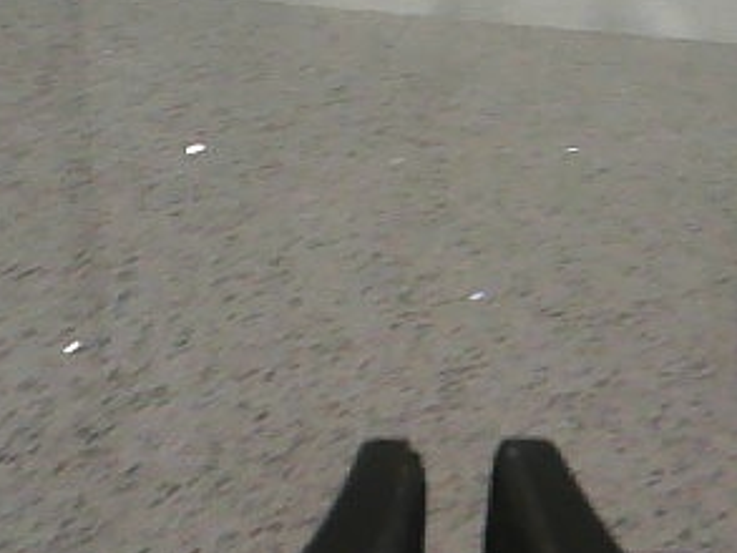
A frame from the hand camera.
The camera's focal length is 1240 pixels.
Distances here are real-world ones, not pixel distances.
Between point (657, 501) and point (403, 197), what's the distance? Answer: Looks like 16.7 centimetres.
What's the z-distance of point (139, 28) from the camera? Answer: The depth is 56.2 centimetres.
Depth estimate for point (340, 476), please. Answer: 29.1 centimetres or so.
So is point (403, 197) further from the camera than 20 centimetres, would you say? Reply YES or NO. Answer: YES
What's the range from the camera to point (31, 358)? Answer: 32.6 centimetres from the camera.
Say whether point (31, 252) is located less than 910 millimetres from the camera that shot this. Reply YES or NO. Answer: YES
